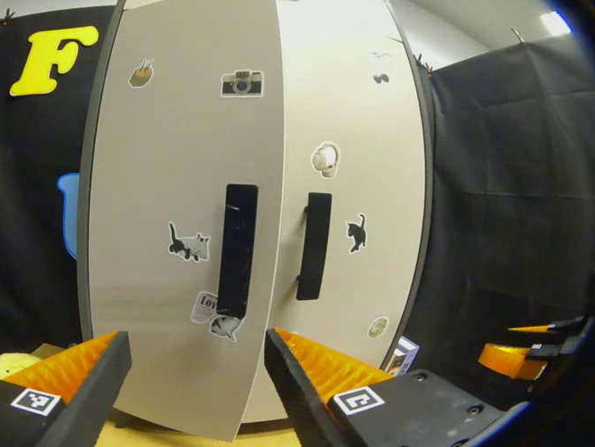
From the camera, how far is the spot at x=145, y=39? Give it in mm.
Depth: 269 millimetres.
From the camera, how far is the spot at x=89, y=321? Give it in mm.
Depth: 304 millimetres.
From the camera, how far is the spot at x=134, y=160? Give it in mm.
Depth: 283 millimetres.
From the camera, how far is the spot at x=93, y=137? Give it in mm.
Depth: 281 millimetres.
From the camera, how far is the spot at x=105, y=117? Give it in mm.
Depth: 279 millimetres.
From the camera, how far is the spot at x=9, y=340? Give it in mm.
Depth: 505 millimetres.
